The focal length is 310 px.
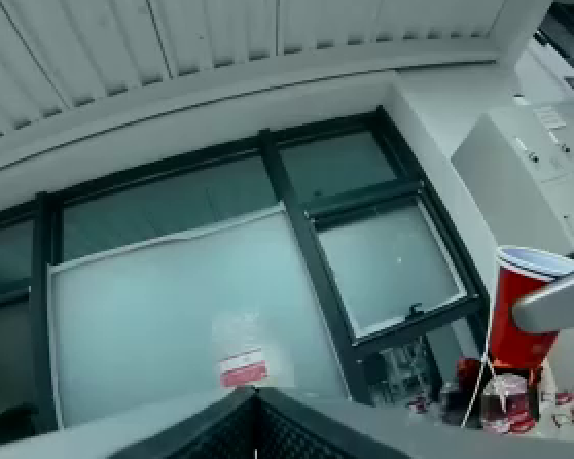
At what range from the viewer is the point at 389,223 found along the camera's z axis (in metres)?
1.965

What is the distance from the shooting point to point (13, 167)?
5.091 ft

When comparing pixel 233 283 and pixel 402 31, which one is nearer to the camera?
pixel 233 283

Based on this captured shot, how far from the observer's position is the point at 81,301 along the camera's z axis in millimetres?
1588

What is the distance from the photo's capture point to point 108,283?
165.5 centimetres

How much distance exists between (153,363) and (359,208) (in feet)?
4.957

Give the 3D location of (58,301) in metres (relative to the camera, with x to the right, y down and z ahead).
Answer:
(-1.386, 0.442, 1.569)

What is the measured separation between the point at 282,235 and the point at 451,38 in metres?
2.132

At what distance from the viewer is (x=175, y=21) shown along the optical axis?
1476mm

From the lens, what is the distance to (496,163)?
4.751 feet

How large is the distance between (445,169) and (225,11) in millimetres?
1589

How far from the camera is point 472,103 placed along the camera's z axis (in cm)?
204.4

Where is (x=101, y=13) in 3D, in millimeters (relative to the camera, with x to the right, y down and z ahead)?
(-926, -1145, 1257)

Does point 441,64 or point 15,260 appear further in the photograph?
point 441,64

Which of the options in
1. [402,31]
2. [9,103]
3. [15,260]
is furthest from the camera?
[402,31]

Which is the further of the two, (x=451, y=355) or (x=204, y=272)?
(x=451, y=355)

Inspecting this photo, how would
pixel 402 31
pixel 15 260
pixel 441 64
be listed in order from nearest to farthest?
pixel 15 260 < pixel 402 31 < pixel 441 64

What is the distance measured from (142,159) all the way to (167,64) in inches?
25.64

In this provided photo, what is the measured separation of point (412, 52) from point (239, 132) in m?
1.413

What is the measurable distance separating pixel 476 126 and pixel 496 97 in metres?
0.990

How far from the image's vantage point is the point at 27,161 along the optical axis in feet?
5.172

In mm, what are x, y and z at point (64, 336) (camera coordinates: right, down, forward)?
(-1290, 633, 1487)

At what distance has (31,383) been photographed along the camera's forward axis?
136.1cm
